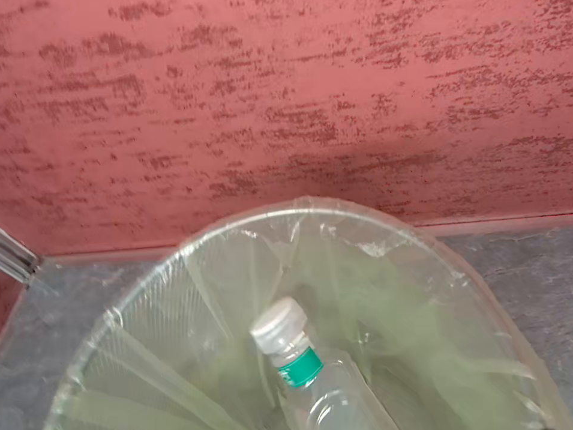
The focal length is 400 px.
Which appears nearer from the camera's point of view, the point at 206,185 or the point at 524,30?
the point at 524,30

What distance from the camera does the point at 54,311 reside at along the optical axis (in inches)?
26.11

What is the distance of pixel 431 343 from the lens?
267 mm

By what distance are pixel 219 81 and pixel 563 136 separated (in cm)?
38.6

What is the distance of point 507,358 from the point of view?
18.7 centimetres

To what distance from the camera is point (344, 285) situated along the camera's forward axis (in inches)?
12.41

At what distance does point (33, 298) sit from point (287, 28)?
58.3 cm

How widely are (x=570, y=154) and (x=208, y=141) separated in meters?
0.434

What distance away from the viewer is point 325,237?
0.288 meters

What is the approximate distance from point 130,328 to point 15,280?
60.3cm

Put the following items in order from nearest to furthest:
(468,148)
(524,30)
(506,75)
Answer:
(524,30)
(506,75)
(468,148)

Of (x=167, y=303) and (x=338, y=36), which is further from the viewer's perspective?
(x=338, y=36)

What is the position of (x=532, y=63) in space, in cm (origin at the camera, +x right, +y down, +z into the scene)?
(24.0, -13.7, 37.2)

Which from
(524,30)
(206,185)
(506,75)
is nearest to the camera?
(524,30)

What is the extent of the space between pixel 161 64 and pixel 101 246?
394mm

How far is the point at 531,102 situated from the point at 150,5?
1.259 ft

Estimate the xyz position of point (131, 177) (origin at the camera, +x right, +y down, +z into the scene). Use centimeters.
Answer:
(-20.2, -4.5, 56.8)

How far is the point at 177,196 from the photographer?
58.8cm

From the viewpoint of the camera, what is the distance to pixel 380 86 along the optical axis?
1.349 feet

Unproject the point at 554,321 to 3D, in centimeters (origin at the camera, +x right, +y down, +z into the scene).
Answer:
(32.2, 11.9, 44.6)

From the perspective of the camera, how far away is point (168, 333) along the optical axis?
30.1cm

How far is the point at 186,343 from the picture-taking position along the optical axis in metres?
0.312

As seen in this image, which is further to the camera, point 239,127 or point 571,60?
point 239,127
